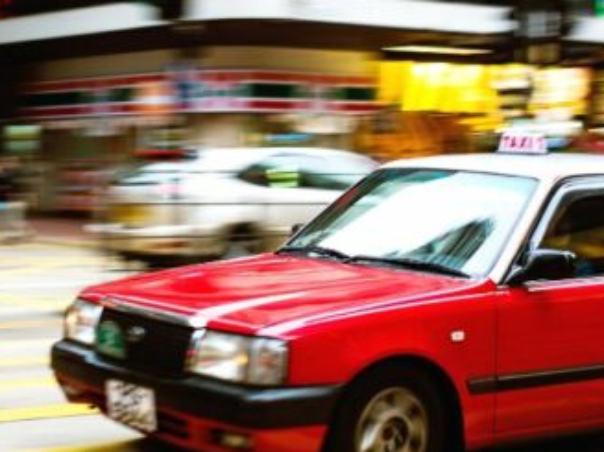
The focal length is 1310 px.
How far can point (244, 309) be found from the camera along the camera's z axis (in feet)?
17.2

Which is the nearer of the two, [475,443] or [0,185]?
[475,443]

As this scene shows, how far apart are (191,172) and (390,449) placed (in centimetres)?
1181

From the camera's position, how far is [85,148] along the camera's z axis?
33983 mm

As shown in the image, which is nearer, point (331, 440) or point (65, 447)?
point (331, 440)

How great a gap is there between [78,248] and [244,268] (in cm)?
1787

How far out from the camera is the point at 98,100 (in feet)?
109

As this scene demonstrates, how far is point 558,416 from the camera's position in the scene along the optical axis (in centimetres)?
589

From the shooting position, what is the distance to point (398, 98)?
32135 mm

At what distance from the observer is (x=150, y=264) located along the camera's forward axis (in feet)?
57.2

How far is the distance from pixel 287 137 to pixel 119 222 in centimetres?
1333

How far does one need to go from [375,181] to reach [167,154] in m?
11.6

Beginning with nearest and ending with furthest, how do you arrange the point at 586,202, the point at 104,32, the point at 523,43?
the point at 586,202 < the point at 523,43 < the point at 104,32

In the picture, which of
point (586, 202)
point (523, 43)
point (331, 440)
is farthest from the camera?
point (523, 43)

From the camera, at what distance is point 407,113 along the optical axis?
106ft

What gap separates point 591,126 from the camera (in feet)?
113

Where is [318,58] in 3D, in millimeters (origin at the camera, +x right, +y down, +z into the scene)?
(402, -4083, 31632)

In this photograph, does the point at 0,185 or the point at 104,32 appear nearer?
the point at 0,185

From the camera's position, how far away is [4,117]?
3677cm

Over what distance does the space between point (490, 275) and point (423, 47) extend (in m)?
26.4

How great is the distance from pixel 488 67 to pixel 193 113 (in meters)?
8.30

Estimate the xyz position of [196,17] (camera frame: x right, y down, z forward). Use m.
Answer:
(-2.25, -4.46, 27.71)

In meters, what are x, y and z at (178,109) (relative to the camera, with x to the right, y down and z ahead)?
(-2.71, -2.55, 28.45)
